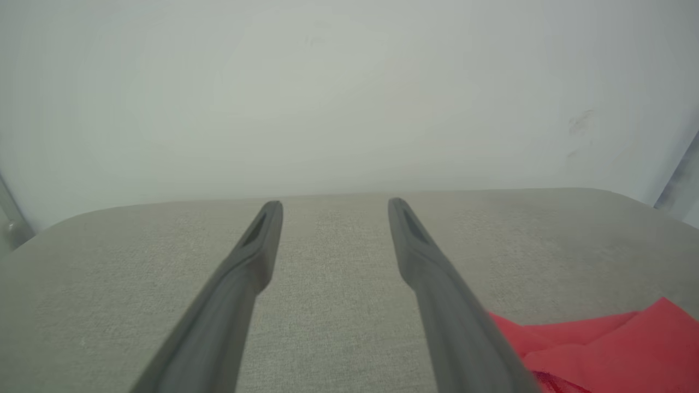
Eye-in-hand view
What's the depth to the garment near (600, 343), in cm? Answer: About 22.0 centimeters from the camera.
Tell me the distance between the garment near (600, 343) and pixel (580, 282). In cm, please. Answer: Somewhere around 8.7 centimeters.
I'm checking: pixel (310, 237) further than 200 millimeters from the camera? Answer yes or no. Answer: Yes.
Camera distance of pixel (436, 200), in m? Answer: Roughly 0.467 meters from the viewpoint.
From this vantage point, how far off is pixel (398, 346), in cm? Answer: Estimated at 21.9 centimeters.
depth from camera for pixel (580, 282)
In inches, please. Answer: Depth: 11.5 inches.
